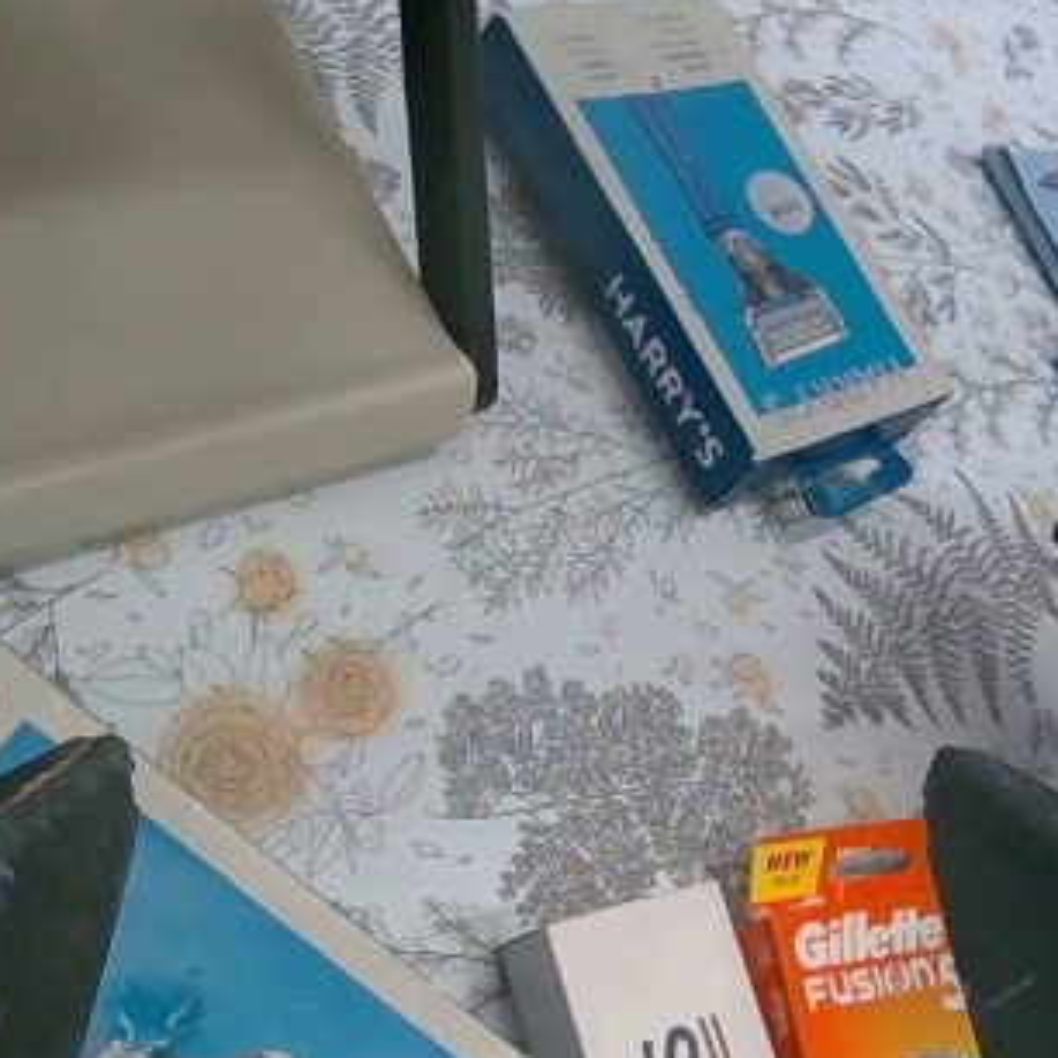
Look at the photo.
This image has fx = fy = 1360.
The length of the blue-and-white box at 748,305 is what? Roughly is fine. Answer: Tip to tip, the blue-and-white box at 748,305 measures about 0.21m.
How far from the camera would you say the blue-and-white box at 748,305 is? Roughly is fine. Answer: From the viewpoint of this photo, the blue-and-white box at 748,305 is 0.48m away.
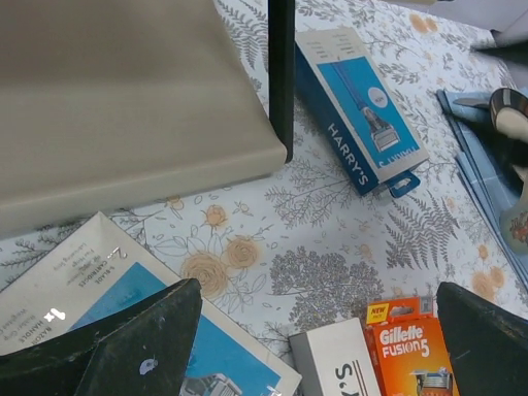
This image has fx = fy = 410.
How far from the camera would you say the blue-and-white box at 344,92 is? Roughly is fine. Answer: From the viewpoint of this photo, the blue-and-white box at 344,92 is 0.45m away.
